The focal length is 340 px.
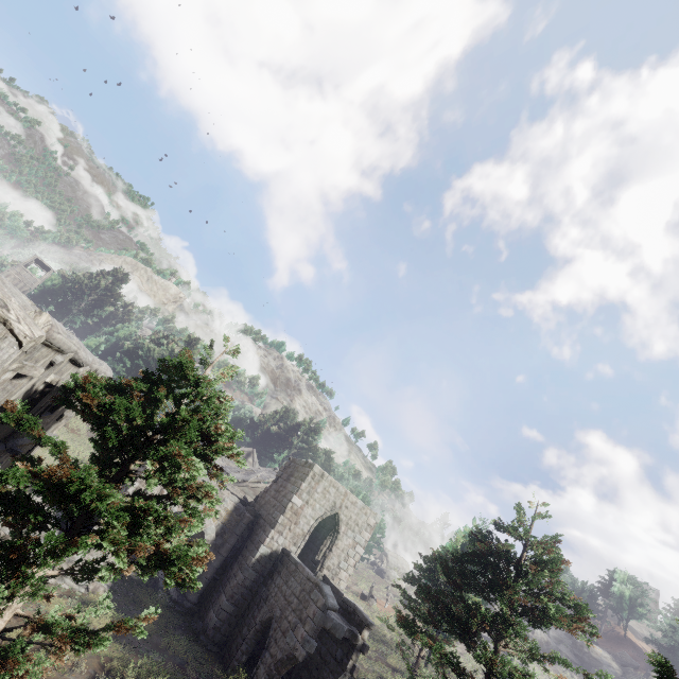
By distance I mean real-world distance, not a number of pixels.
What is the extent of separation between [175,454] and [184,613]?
643 inches

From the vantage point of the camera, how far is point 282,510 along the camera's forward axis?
19.6 m

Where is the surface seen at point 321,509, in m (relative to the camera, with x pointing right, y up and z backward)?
(-1.06, -10.27, -20.47)

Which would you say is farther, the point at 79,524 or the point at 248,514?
the point at 248,514

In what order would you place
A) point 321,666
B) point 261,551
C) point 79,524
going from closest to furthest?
point 79,524 → point 321,666 → point 261,551

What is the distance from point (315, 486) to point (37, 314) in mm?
17510

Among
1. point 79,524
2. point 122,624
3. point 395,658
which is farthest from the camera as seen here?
point 395,658

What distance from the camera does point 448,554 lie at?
21.8 metres

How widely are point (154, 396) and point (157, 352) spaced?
39.4 m

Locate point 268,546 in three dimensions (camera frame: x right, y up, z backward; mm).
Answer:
(-3880, -11407, -18672)

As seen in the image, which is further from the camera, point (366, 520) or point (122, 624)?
point (366, 520)

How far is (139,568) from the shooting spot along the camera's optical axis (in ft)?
29.5

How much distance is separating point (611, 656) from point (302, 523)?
7194 cm

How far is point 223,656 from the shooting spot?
16.2 m

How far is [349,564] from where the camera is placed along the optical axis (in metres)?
20.6

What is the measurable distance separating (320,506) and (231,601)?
631 cm

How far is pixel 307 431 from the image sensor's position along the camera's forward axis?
57188mm

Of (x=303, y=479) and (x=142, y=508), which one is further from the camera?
(x=303, y=479)

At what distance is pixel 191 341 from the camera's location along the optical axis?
151 feet

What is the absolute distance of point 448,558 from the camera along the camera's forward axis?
69.4 feet

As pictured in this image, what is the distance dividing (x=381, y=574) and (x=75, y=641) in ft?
220

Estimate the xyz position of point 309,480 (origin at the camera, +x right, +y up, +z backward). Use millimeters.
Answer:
(-1820, -8462, -20438)

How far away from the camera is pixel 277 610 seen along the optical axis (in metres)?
15.7
